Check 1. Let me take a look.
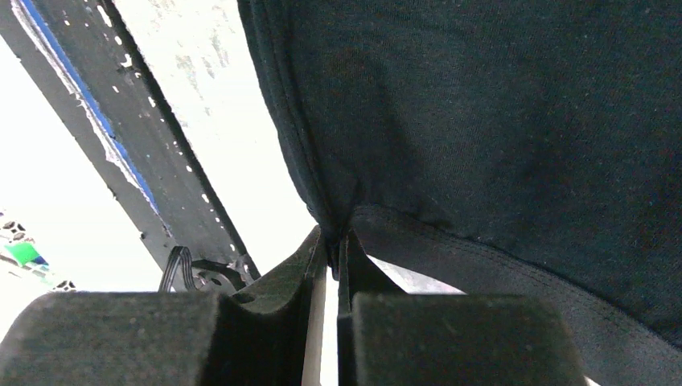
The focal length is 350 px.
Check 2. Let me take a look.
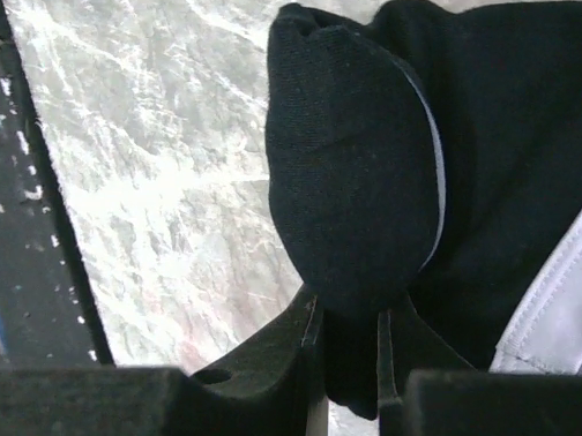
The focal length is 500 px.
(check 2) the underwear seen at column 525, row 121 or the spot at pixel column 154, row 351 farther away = the spot at pixel column 154, row 351
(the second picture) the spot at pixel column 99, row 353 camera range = 255 millimeters
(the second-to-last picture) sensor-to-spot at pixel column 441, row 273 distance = 160 millimeters
